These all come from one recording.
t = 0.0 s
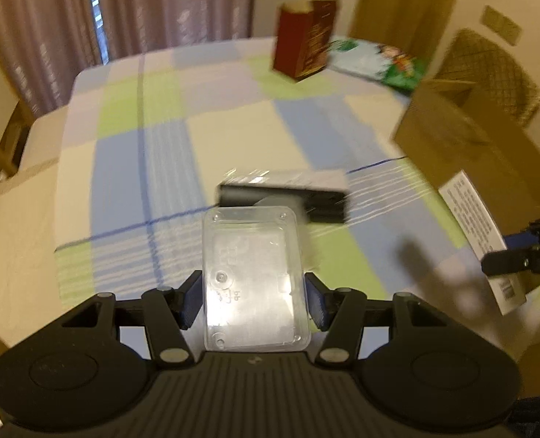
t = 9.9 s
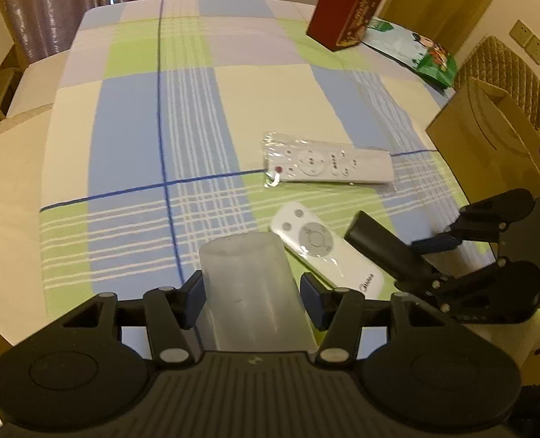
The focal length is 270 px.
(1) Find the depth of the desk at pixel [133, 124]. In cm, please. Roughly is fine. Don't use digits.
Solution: twenty-five centimetres
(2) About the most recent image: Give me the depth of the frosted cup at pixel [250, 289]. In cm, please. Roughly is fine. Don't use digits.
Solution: thirteen centimetres
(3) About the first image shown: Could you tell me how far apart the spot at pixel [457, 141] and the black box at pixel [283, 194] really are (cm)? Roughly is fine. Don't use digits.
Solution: twenty-six centimetres
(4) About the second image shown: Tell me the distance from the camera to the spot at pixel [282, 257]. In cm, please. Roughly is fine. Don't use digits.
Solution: fourteen centimetres
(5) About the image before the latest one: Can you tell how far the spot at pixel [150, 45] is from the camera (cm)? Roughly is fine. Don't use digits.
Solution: one hundred fourteen centimetres
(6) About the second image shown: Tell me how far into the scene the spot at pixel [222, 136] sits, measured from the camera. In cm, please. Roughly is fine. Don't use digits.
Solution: twenty-seven centimetres
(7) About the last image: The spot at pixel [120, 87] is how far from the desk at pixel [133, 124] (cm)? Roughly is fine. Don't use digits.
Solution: seven centimetres
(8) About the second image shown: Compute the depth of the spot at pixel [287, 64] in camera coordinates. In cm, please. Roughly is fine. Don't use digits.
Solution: thirty-five centimetres
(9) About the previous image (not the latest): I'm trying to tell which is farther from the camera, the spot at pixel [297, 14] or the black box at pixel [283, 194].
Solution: the spot at pixel [297, 14]
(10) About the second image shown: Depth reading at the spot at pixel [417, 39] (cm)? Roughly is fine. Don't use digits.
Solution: forty-five centimetres
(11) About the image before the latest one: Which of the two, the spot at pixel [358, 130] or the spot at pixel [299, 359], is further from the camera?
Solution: the spot at pixel [358, 130]
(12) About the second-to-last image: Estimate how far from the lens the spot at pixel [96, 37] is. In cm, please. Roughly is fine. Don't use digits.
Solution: ninety-three centimetres
